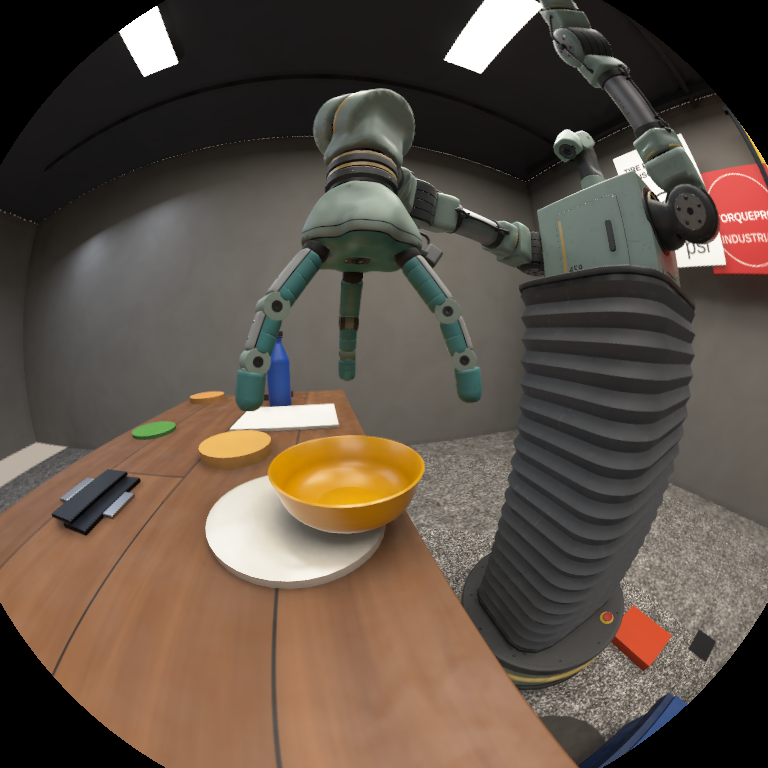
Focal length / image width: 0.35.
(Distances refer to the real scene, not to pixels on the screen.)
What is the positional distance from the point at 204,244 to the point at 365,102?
2.397m

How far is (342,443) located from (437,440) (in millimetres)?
2346

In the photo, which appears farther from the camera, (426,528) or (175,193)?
(175,193)

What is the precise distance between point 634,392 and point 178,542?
52.8cm

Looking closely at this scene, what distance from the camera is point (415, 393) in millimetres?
2349

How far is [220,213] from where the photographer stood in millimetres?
1679

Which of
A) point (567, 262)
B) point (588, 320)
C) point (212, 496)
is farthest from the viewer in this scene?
point (567, 262)

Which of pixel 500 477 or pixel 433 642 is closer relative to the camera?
pixel 433 642

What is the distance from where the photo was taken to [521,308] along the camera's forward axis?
250.1 cm

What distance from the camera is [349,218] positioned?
13.9 cm

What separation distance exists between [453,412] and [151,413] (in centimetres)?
288.8

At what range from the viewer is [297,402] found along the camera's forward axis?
655 mm

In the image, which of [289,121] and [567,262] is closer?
[567,262]

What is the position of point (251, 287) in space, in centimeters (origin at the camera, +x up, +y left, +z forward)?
(78.2, 107.4, 187.8)

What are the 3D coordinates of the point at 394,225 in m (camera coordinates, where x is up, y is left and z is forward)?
(0.100, -0.007, 0.148)

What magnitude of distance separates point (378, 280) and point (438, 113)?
1.727 m

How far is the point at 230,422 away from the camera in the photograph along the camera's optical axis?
0.471 metres

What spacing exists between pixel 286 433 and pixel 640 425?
552 mm

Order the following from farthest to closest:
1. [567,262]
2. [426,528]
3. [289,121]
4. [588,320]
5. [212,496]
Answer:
[289,121] → [426,528] → [567,262] → [588,320] → [212,496]

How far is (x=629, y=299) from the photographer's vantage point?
0.233m

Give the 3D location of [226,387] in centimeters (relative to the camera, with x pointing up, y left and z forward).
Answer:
(-2.9, 131.0, 194.9)

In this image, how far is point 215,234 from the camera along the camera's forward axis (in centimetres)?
170.8

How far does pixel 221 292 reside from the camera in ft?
5.967
